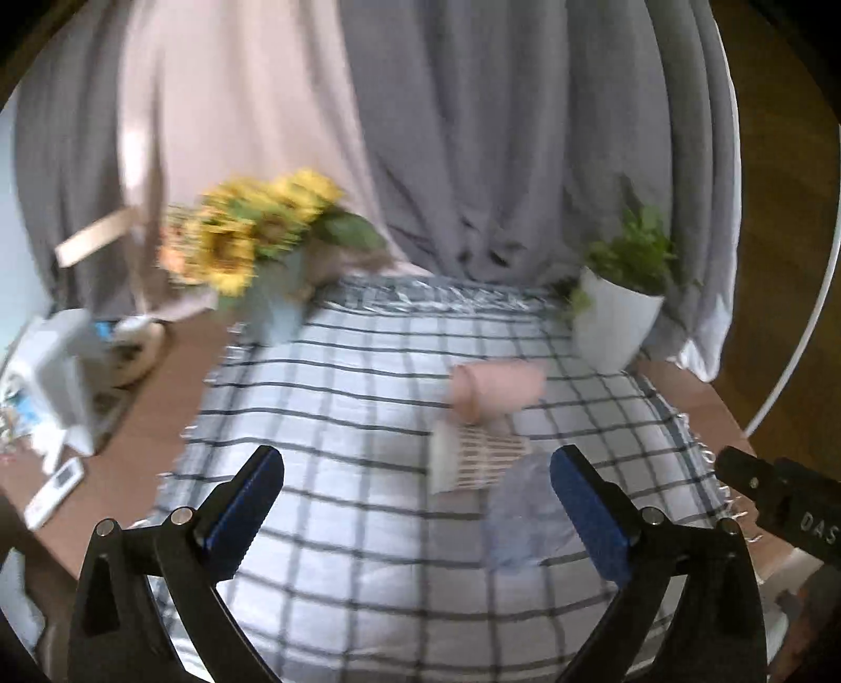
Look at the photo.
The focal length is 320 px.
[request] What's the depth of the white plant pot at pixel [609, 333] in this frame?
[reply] 431 millimetres
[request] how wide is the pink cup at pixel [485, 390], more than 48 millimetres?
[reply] Yes
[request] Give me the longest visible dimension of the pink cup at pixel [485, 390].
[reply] 122 millimetres
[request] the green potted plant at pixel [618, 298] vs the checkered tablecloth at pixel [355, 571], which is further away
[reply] The green potted plant
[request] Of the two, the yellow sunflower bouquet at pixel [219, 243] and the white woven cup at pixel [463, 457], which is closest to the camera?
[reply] The white woven cup
